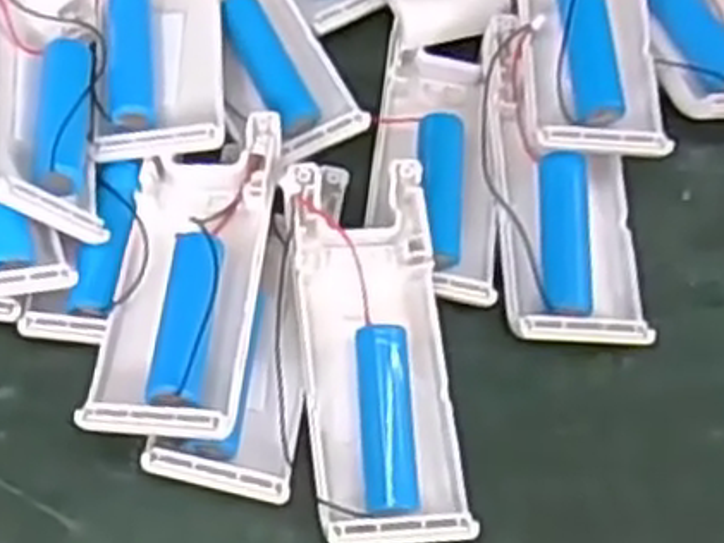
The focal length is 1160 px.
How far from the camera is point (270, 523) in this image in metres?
0.31

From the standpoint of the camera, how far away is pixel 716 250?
381 mm

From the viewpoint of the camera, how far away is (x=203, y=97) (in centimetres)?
34.0

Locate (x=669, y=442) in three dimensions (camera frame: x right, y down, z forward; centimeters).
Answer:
(8.4, 4.8, 34.7)

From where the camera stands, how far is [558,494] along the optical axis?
0.33 m

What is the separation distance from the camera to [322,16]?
14.90 inches

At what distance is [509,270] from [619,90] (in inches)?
2.46

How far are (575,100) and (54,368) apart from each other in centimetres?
17.3

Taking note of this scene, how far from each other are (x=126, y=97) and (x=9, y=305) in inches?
2.74

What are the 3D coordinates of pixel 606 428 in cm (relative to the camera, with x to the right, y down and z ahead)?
(6.7, 4.4, 34.5)

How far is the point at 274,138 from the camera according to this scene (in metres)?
0.34

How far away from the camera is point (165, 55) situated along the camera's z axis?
0.35 m

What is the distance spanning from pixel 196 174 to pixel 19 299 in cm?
6.5

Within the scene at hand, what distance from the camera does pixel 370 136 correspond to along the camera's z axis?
14.46 inches

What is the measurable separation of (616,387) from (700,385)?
0.085ft

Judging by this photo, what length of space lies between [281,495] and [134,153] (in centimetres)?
10.5

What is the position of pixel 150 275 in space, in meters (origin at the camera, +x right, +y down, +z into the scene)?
(-0.059, 0.001, 0.321)

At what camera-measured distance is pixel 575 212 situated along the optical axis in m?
0.36
